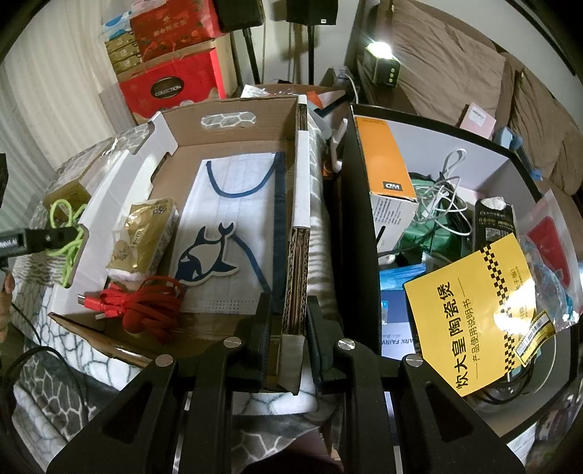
(1) What distance separates the surface at 327,269 from the camera? Use m. Reply in plain English.
Solution: That's 0.172 m.
(2) Distance from camera: which is greater, the surface at 427,259 or the surface at 141,125? Reply in plain English.
Solution: It would be the surface at 141,125.
(3) What is the distance between the camera and the surface at 374,346? Use m. Reply in plain English.
Solution: Depth: 0.096 m.
(4) Distance between the surface at 422,351 and the surface at 327,269 please
Use m. Reply in plain English.
Solution: Best guess: 0.104 m.
(5) What's the depth of the surface at 155,197 in this frame? Use m. Reply in plain English.
Solution: Estimated at 0.212 m.
(6) The surface at 267,208 and the surface at 422,351: which of them is farther from the lens? Reply in plain English.
Solution: The surface at 267,208, by depth.
